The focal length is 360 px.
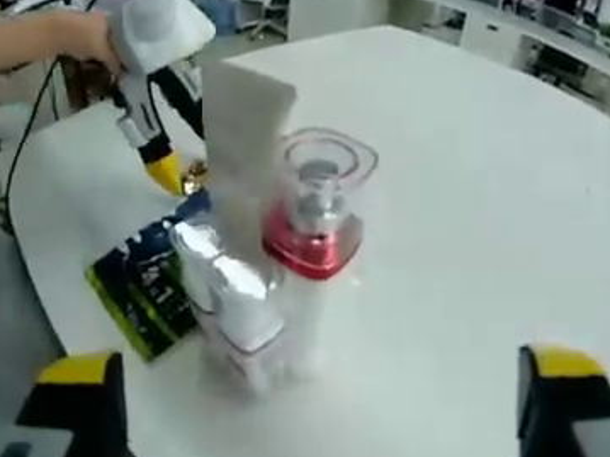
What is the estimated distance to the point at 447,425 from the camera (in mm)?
204

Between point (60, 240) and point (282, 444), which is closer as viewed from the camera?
point (282, 444)

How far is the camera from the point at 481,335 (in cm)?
25.6

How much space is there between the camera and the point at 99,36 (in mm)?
240

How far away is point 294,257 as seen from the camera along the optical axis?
0.15m

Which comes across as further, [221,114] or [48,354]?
[48,354]

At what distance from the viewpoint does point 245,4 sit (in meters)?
2.95

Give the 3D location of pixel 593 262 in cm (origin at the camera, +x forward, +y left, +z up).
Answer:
(31.3, -33.2, -4.9)

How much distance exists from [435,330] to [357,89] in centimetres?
45.5

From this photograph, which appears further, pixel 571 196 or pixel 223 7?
pixel 223 7

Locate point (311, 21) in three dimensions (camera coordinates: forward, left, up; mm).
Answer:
(2596, -42, 1705)

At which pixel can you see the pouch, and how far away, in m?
(141,282), 0.272 m

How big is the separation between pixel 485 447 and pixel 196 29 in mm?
385

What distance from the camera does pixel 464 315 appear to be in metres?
0.27

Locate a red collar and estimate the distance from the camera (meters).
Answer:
(315,235), 0.145 meters

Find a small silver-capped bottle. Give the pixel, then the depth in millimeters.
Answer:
[226, 303], 146 millimeters

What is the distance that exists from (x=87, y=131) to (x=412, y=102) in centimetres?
52.4

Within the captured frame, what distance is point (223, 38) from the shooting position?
300.4cm

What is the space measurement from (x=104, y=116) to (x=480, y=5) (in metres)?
2.96

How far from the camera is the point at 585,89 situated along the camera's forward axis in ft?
7.16
